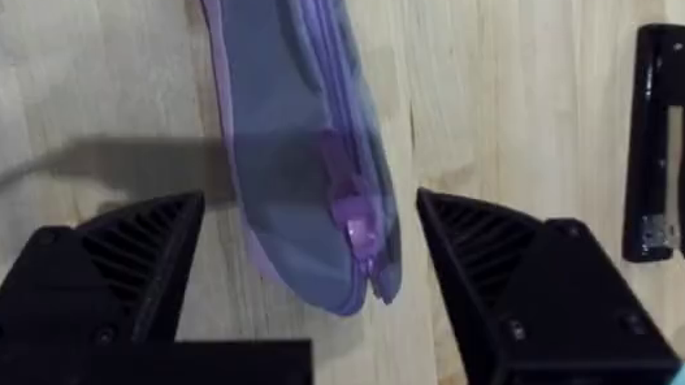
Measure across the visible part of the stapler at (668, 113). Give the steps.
Real size ~ 17.9 cm
Edges: (668, 24), (668, 258)
Apparent size = 258 - 24 = 234 px
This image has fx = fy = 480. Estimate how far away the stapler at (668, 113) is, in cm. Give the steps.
Depth = focal length * real size / apparent size = 480 * 17.9 / 234 = 36.7 cm
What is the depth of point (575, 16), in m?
0.35
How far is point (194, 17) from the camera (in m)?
0.27
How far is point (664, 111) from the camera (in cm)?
35.4
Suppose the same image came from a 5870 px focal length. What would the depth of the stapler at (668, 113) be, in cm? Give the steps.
Depth = focal length * real size / apparent size = 5870 * 17.9 / 234 = 449.0 cm
